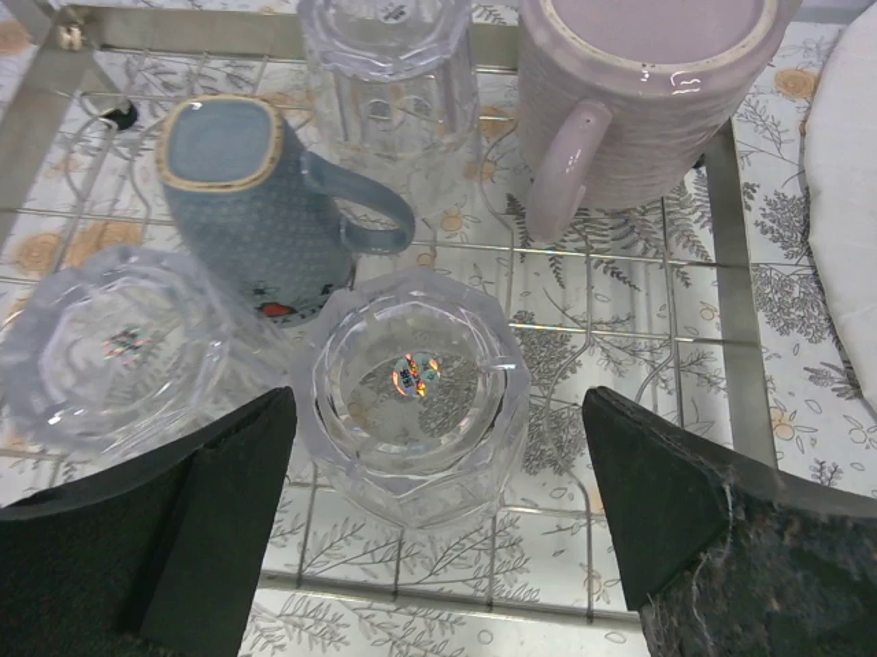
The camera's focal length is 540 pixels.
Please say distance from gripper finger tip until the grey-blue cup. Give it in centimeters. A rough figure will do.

9

